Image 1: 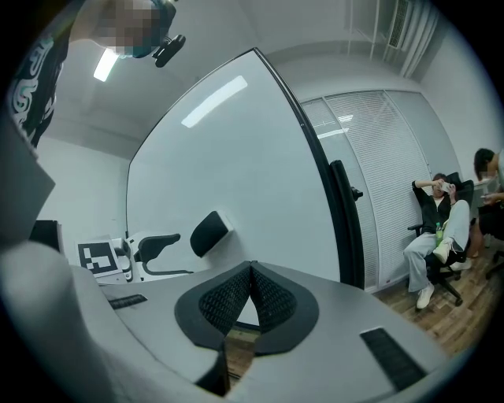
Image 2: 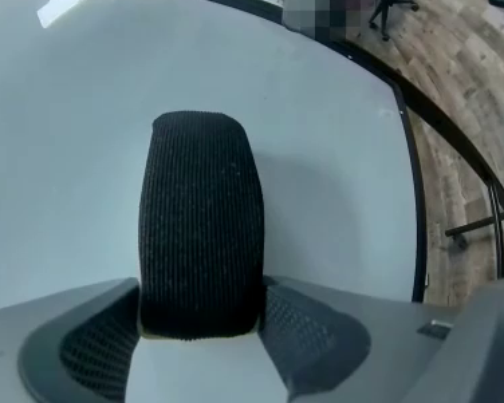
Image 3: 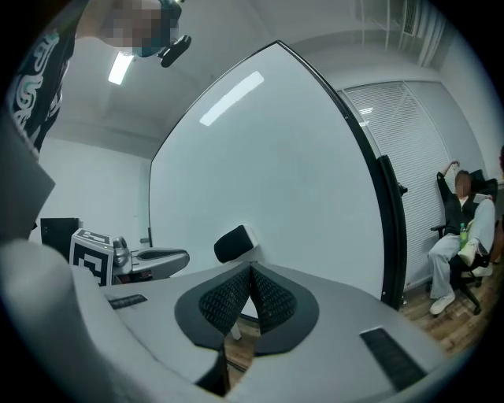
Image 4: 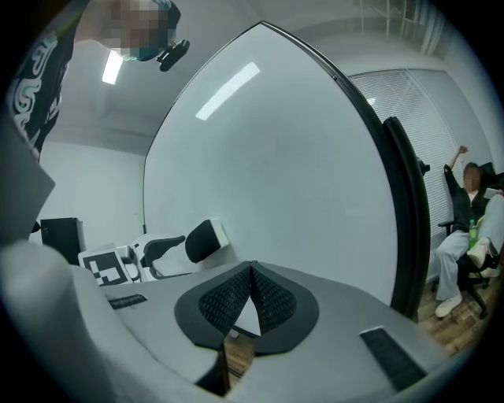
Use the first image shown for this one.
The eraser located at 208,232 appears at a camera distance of 22.5 centimetres.
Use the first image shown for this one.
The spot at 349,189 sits 14.7 centimetres from the camera.
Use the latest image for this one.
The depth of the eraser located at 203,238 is 18.6 centimetres.
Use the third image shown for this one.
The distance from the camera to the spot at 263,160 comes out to 24.3 centimetres.
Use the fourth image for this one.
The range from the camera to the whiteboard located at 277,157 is 14.8 centimetres.
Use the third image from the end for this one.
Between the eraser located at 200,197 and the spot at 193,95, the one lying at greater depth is the spot at 193,95.
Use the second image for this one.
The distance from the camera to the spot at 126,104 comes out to 11.9 centimetres.
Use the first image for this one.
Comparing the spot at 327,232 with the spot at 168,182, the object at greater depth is the spot at 168,182.
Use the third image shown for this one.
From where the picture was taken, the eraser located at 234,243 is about 23.1 centimetres away.
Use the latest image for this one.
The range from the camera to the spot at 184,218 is 28.4 centimetres.
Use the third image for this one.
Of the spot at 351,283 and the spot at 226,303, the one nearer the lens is the spot at 226,303.
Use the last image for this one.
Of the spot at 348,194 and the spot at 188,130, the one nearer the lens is the spot at 348,194.
